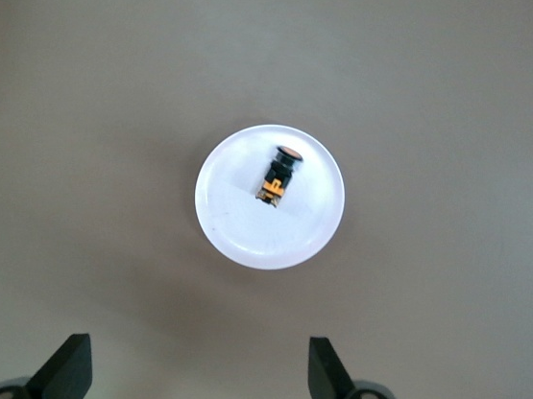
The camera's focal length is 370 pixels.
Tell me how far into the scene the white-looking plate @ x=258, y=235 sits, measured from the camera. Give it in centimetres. about 49.2 cm
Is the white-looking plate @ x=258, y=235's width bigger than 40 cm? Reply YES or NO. NO
